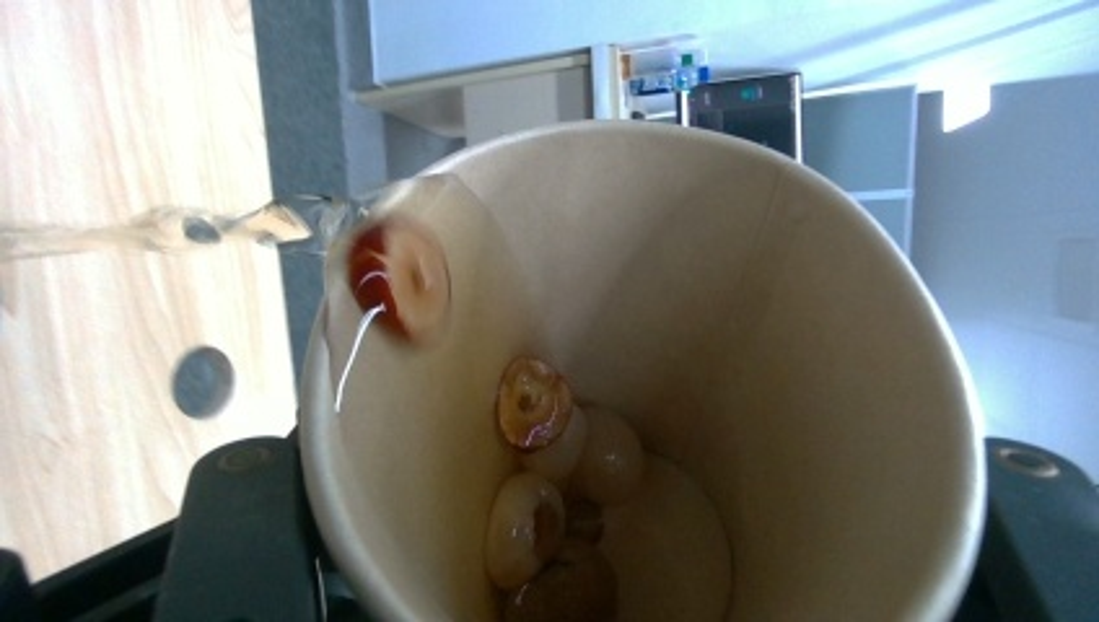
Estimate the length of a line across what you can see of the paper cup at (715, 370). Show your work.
Physical size ≈ 8.0 cm
Opposite edges: (307, 370), (965, 370)
Size in pixels = 965 − 307 = 658 px
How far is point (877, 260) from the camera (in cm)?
8.0
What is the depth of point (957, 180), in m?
2.148
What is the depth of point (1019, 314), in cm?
218.6
